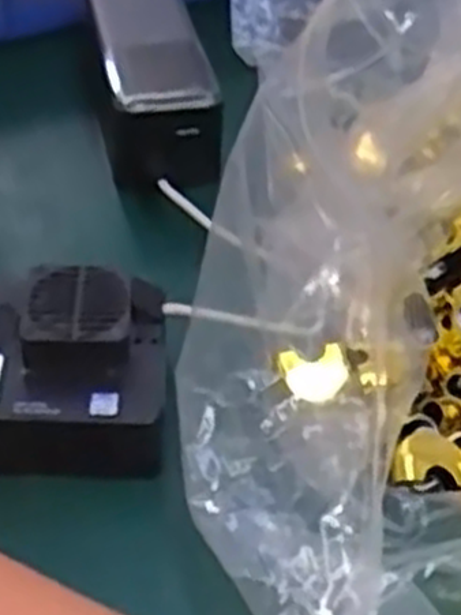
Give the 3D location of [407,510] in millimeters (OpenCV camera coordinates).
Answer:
(59, 67, 349)

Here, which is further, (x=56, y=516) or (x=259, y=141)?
(x=56, y=516)

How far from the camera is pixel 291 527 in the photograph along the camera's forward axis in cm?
33.1

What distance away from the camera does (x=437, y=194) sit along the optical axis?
392mm

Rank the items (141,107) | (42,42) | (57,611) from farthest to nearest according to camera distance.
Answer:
1. (42,42)
2. (141,107)
3. (57,611)

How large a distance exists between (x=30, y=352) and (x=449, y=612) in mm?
169

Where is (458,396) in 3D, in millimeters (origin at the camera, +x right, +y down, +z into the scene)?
(86, 33, 392)

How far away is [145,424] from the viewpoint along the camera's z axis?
0.37m

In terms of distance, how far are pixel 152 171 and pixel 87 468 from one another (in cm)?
16.0

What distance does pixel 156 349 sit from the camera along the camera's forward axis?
0.39 metres

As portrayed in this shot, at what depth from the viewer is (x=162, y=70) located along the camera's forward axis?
0.50 meters

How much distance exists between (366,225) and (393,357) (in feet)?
0.21

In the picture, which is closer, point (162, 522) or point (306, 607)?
point (306, 607)

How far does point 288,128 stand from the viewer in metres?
0.35

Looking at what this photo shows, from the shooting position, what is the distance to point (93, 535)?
0.40m

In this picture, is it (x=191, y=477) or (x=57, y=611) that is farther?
(x=191, y=477)

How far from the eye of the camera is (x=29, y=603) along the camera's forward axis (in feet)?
0.92

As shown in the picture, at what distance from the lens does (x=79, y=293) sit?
1.277 feet

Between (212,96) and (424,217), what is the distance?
0.459 ft

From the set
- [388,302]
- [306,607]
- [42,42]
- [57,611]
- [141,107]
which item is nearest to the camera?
[57,611]

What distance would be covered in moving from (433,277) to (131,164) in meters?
0.16

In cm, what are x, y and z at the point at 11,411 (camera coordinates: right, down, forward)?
(-7.8, 3.7, 36.9)
